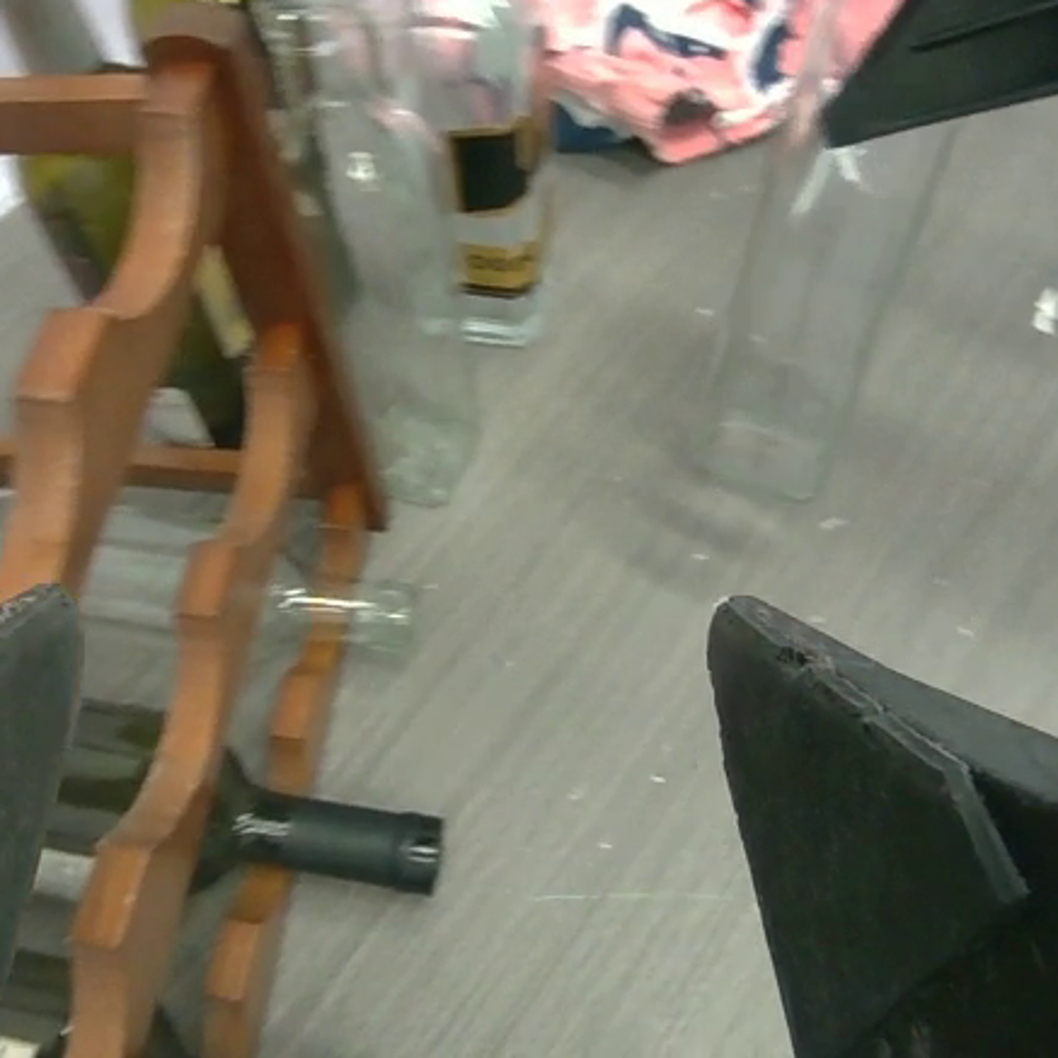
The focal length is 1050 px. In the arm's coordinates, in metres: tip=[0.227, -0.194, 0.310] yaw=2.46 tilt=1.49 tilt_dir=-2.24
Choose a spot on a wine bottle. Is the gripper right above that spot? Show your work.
Wine bottle: pixel (78, 187)
Spot straight below the gripper: (527, 986)
Error right in the image ≈ -0.134 m
Error up in the image ≈ 0.235 m
Image right, in the arm's axes = (cos(yaw), sin(yaw)) = (cos(2.46), sin(2.46)) = (-0.777, 0.630)
Image up, in the arm's axes = (-sin(yaw), cos(yaw)) = (-0.630, -0.777)
Move = error right * image right + error up * image up = -0.134 * (-0.777, 0.630) + 0.235 * (-0.630, -0.777) = (-0.044, -0.267) m
Goal = tip + move = (0.227, -0.194) + (-0.044, -0.267) = (0.183, -0.461) m
Length of the move = sqrt((-0.044)^2 + (-0.267)^2) = 0.271 m
Lined up (within 0.02 m)? 0.271 >= 0.02, so no
